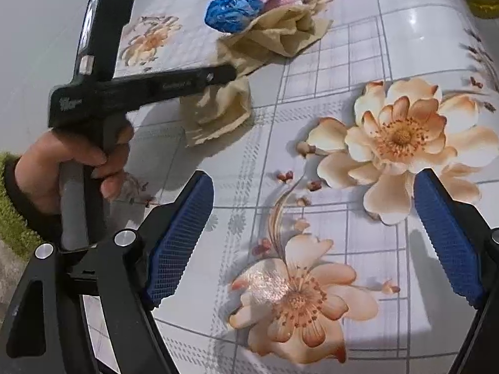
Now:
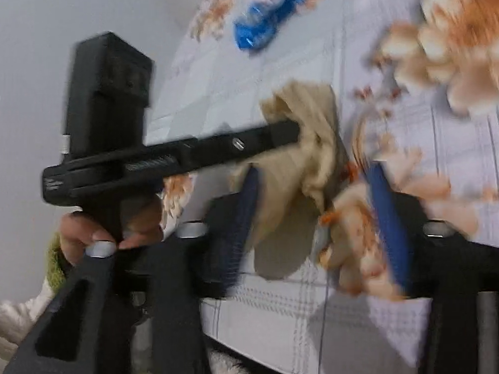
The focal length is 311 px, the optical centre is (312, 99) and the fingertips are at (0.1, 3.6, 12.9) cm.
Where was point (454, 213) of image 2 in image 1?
[357, 300]
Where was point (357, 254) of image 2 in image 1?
[266, 321]
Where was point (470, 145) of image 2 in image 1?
[377, 246]
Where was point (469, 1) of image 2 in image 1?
[399, 117]
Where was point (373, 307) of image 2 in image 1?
[279, 367]
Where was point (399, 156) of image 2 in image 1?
[311, 242]
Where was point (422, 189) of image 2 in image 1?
[330, 275]
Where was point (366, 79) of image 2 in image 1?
[290, 164]
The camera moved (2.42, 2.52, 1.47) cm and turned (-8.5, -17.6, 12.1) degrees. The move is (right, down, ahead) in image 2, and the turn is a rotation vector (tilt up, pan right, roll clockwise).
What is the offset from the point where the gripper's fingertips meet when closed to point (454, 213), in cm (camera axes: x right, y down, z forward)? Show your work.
Same point in image 1: (357, 300)
Lens distortion: large, but it mostly cancels out here
Without the rotation = (357, 300) rotated by (8.5, 17.6, -12.1) degrees = (493, 234)
Disparity in x = 493 − 454 = 39 px
Pixels from centre = 493 − 312 = 181 px
Depth = (focal length × move right − pixels from centre × move ahead) ÷ disparity = (311 × 2.42 − 181 × 1.47) ÷ 39 = (752.62 − 266.07) ÷ 39 = 486.55 ÷ 39 = 12.5 cm
Right of the camera ≈ 6.5 cm
Down from the camera ≈ 5.3 cm
Offset = (right, down, depth) − fingertips = (6.5, 5.3, 12.5) − (0.1, 3.6, 12.9) = (6.4, 1.7, -0.4) cm
Between the fingers? no
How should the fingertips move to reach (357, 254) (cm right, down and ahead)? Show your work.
Same point in image 1: (266, 321)
Lens distortion: too large to triangulate
Depth ≈ 15.8 cm
Right of the camera ≈ 2.5 cm
Down from the camera ≈ 8.8 cm
Offset = (right, down, depth) − fingertips = (2.5, 8.8, 15.8) − (0.1, 3.6, 12.9) = (2.4, 5.2, 2.9) cm
Between the fingers? no
